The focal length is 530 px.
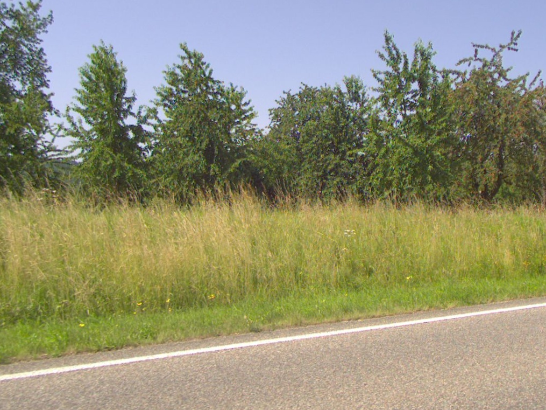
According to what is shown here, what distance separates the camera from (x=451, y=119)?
2317 centimetres

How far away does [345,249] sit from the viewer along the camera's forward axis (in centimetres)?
1096

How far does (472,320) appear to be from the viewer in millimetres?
7037

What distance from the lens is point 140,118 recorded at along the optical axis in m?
23.8

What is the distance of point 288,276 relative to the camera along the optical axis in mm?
9740

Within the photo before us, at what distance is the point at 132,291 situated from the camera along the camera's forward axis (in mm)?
7767

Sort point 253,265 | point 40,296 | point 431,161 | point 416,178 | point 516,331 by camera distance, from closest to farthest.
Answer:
point 516,331
point 40,296
point 253,265
point 431,161
point 416,178

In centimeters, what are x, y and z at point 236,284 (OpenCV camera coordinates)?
(-61, 130, 900)

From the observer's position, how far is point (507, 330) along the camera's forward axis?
6495mm

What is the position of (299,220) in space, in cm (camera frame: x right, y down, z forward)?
(64, 37, 1285)

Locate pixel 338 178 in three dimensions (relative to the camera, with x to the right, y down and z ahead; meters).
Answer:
(4.44, -1.72, 36.14)

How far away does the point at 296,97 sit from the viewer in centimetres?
4510

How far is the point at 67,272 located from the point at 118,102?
656 inches

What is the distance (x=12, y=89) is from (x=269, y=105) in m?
21.2

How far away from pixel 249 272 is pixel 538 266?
316 inches

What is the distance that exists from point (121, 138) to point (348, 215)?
1492cm

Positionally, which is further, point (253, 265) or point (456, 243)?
point (456, 243)

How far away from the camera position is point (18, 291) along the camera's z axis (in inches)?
281

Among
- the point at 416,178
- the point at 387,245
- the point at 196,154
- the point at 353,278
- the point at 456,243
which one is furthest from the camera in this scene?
the point at 196,154

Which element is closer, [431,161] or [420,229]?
[420,229]

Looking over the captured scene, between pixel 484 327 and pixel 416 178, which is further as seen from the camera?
pixel 416 178

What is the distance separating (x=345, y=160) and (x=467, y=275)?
24384 millimetres

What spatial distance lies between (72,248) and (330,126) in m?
28.8
